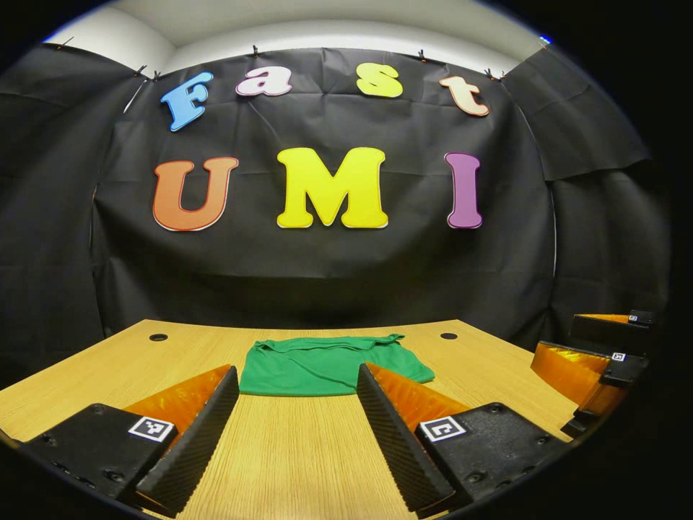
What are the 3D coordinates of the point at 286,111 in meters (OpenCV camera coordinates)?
(-0.195, -0.652, 0.699)

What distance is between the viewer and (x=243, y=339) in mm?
570

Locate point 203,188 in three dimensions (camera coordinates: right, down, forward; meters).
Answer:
(-0.493, -0.297, 0.666)

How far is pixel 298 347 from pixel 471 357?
44.3cm

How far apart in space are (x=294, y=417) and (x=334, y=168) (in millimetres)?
799

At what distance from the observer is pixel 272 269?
2.369 feet

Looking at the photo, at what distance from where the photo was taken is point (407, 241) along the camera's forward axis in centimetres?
80.1

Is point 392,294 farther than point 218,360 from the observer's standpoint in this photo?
Yes

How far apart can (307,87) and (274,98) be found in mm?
156

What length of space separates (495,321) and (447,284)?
0.288 meters

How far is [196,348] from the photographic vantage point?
0.468 metres

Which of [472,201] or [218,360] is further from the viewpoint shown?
[472,201]

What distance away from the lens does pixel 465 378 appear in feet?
1.246

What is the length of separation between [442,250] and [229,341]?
79.2 centimetres

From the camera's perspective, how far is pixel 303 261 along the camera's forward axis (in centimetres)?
74.3

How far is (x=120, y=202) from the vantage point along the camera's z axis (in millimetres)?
542

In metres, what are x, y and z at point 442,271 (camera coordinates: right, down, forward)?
(0.364, 0.049, 0.824)

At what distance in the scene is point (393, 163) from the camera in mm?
788

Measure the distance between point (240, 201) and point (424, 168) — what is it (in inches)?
27.60

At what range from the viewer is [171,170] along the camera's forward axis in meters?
0.629

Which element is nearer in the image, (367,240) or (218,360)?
(218,360)
